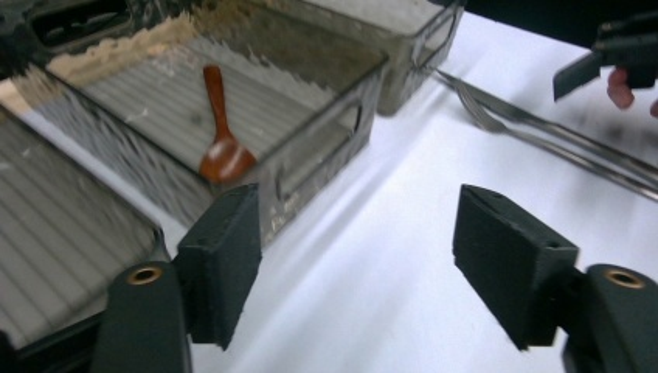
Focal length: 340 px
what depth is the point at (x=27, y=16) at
About 26.0 cm.

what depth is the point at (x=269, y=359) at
About 17.1 cm.

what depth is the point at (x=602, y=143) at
About 29.0 cm.

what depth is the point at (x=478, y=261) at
About 8.7 cm.

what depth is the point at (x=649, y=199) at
About 26.3 cm.

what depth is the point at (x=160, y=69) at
About 32.7 cm.

